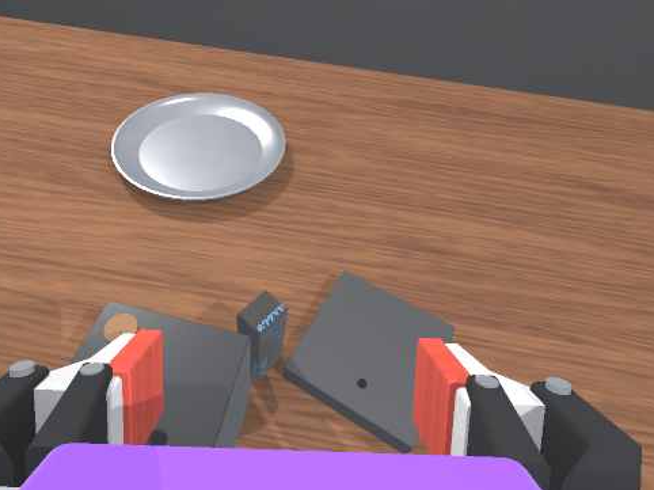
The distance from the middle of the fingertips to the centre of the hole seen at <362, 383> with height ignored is 5 centimetres.
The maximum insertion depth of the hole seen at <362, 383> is 1 centimetre.
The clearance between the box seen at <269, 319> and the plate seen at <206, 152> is 11 centimetres.
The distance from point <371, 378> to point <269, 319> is 7 centimetres.
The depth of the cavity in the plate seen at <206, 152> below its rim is 1 centimetre.
